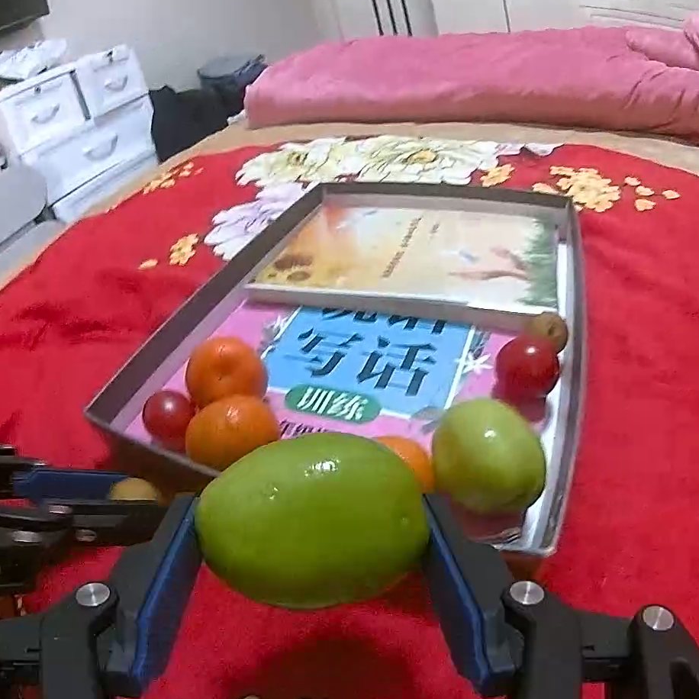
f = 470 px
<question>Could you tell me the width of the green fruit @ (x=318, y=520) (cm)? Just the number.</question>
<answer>5.2</answer>
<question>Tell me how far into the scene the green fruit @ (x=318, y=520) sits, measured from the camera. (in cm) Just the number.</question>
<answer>9.6</answer>
